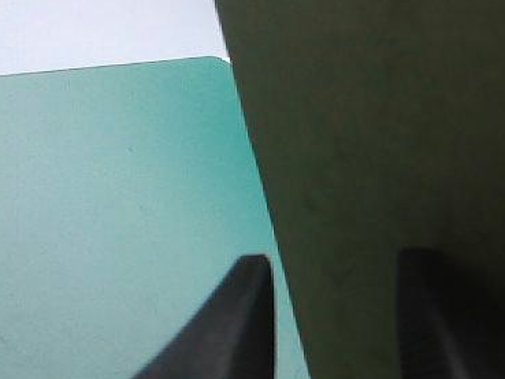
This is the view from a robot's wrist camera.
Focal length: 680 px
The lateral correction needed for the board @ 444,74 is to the right.
